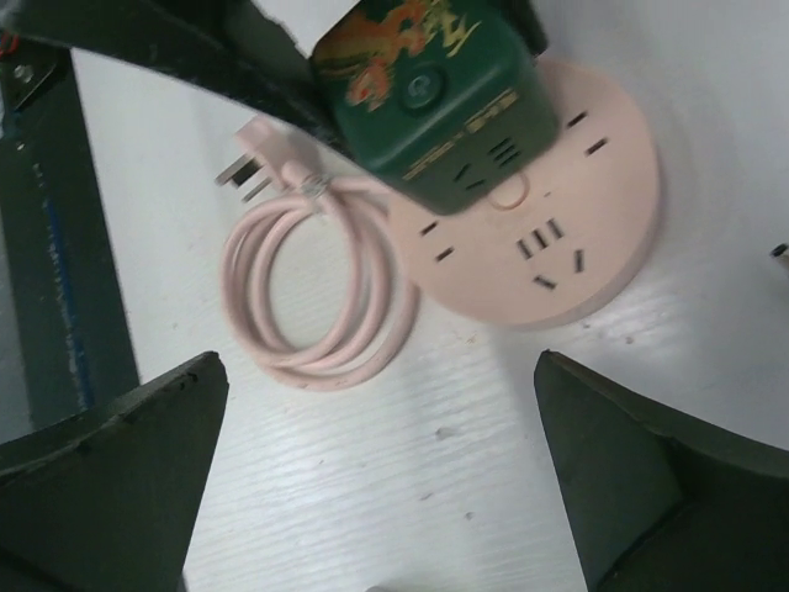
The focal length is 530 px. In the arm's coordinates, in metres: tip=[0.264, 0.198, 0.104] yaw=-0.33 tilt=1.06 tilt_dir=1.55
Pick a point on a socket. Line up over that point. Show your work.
Socket: at (533, 258)
Spot straight below the gripper: (482, 361)
Gap right in the image ≈ 0.029 m
Gap up in the image ≈ 0.036 m
Image right, in the arm's axes = (cos(yaw), sin(yaw)) = (cos(-0.33), sin(-0.33)) = (0.946, -0.324)
Image up, in the arm's axes = (-sin(yaw), cos(yaw)) = (0.324, 0.946)
Move = gap right * image right + gap up * image up = 0.029 * (0.946, -0.324) + 0.036 * (0.324, 0.946) = (0.039, 0.025) m
Target = tip + move = (0.264, 0.198) + (0.039, 0.025) = (0.303, 0.223) m
Length of the move = sqrt(0.039^2 + 0.025^2) = 0.046 m
Lined up already (within 0.02 m)? 0.046 >= 0.02, so no
